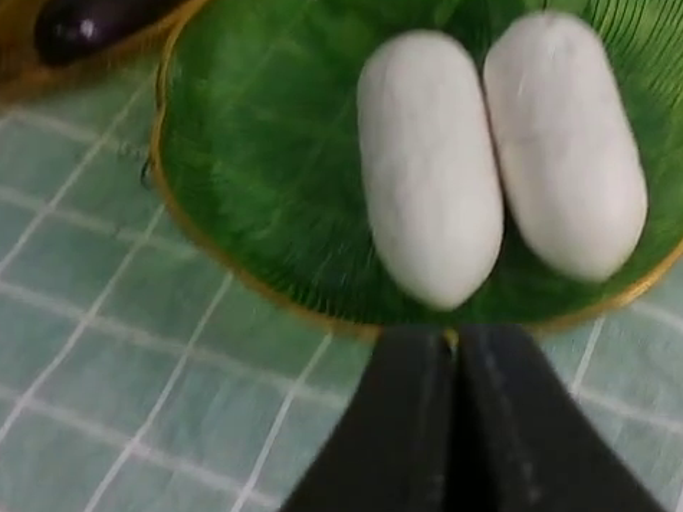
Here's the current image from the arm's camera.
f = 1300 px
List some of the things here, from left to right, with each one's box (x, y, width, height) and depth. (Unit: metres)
white radish: [357, 32, 148, 279]; 0.492 m
white radish: [483, 12, 165, 270]; 0.495 m

